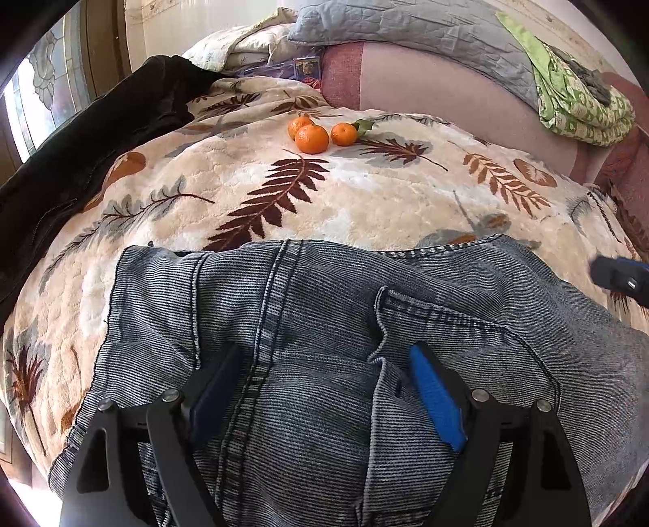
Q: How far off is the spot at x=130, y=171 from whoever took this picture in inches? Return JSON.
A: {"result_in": 8.9}
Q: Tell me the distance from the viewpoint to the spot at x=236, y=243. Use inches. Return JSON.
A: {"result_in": 6.7}
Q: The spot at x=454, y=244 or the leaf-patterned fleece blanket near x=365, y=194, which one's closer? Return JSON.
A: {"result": "spot at x=454, y=244"}
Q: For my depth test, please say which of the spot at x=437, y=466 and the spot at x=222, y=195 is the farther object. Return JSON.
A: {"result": "spot at x=222, y=195"}
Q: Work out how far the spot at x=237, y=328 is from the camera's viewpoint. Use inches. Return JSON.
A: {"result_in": 3.9}
